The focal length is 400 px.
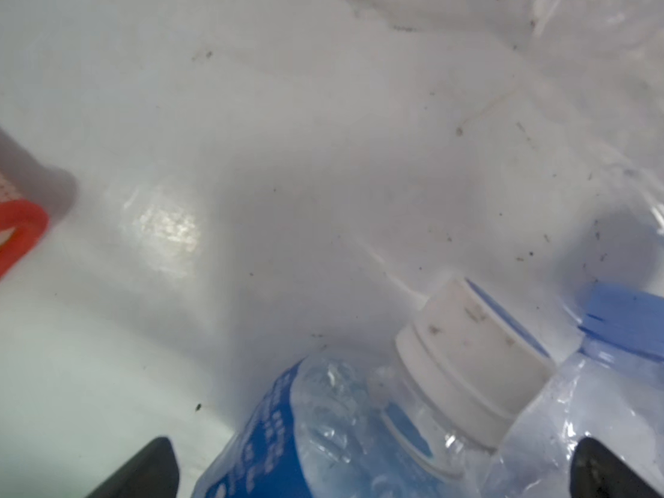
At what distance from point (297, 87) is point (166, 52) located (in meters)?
0.031

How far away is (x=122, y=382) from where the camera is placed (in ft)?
0.429

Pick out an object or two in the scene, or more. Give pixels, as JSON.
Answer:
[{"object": "white-capped blue-labelled bottle", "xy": [356, 476]}]

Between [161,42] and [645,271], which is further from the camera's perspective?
[645,271]

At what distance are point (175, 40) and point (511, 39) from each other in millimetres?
82

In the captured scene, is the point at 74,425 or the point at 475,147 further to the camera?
the point at 74,425

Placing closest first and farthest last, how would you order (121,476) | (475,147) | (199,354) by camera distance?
(121,476)
(475,147)
(199,354)

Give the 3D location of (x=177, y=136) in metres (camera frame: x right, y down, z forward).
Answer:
(-0.037, -0.026, 0.105)

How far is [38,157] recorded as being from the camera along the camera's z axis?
10.7 cm

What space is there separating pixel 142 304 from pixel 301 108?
0.068m

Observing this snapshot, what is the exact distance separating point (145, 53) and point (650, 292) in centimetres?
16.0

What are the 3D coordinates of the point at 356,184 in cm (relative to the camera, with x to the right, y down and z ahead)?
(0.7, -1.7, 11.0)

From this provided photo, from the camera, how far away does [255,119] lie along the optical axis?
0.341 feet

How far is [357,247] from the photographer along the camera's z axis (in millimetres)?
117

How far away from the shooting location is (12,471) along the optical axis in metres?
0.141

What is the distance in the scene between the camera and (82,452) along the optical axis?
5.47 inches

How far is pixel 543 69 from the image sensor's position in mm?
99

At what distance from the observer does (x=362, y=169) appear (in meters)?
0.109
